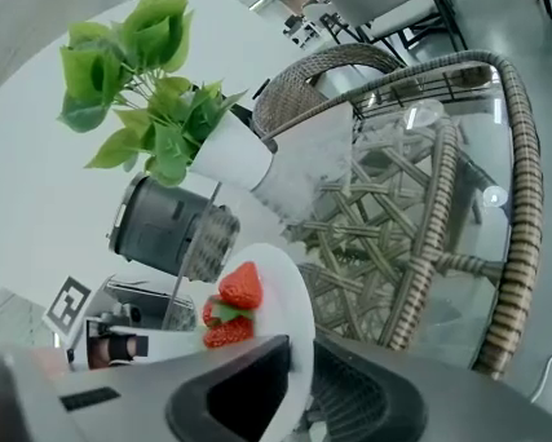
1. Farther one, the spot at (224, 300) or the spot at (238, 160)?
the spot at (238, 160)
2. Roughly how far is the spot at (282, 202) from the spot at (264, 149) in the actual scene? A rough figure will do.
0.11 meters
3. Identify whichever of the spot at (394, 129) and the spot at (282, 202) lies farther from the camera.
the spot at (282, 202)
